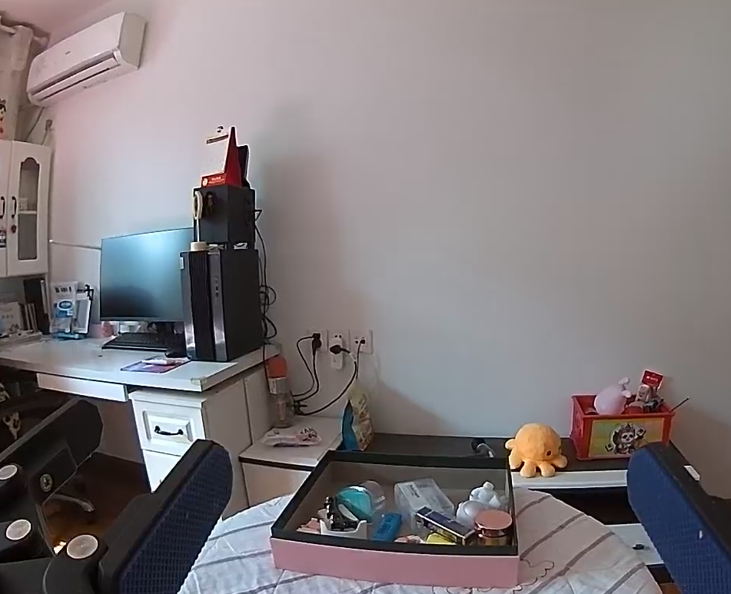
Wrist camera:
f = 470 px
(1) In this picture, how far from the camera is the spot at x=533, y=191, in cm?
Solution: 156.5 cm
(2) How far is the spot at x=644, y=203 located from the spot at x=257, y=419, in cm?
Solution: 158.6 cm
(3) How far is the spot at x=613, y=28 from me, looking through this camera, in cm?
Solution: 143.6 cm
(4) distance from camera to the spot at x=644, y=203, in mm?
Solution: 1462 mm
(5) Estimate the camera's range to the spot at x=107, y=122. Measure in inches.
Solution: 80.8 in
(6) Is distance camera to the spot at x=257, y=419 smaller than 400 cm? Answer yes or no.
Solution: yes
